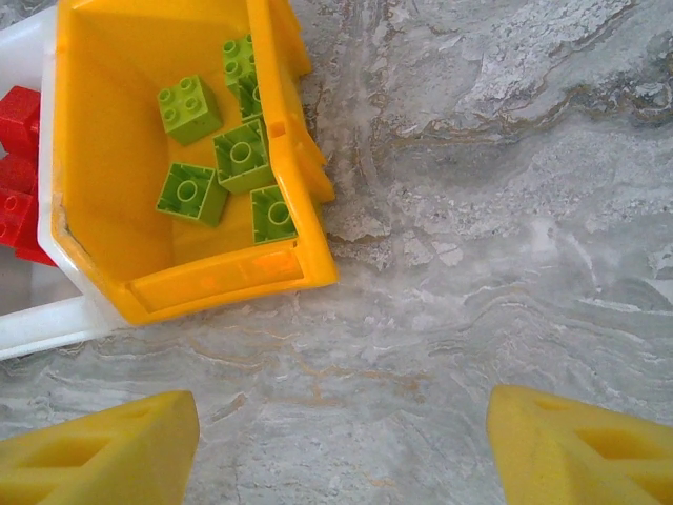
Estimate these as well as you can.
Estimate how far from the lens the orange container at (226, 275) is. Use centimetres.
About 20.3 cm.
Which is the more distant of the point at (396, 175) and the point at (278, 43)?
The point at (396, 175).
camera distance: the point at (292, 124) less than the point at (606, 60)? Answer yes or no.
Yes.
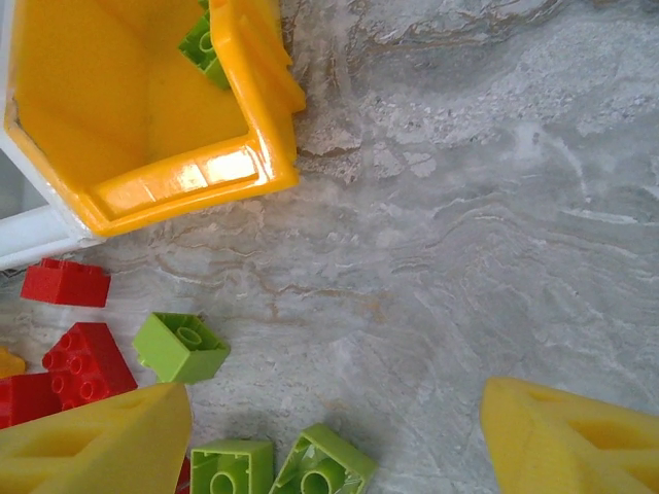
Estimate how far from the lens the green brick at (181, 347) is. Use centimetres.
About 18.2 cm.
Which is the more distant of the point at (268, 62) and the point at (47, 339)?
The point at (47, 339).
